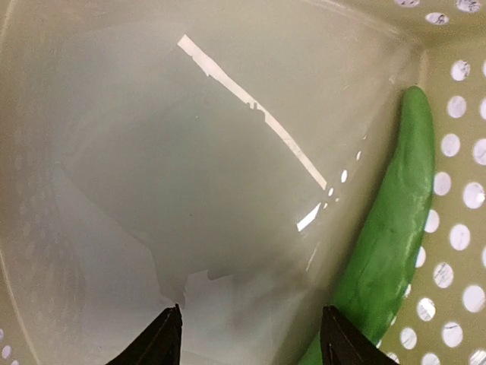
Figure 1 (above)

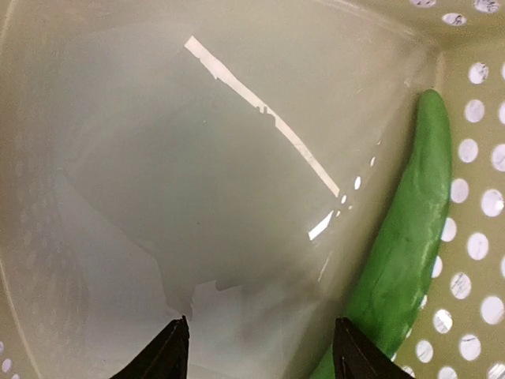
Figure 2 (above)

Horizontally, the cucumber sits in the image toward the right.
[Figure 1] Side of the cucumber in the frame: right.
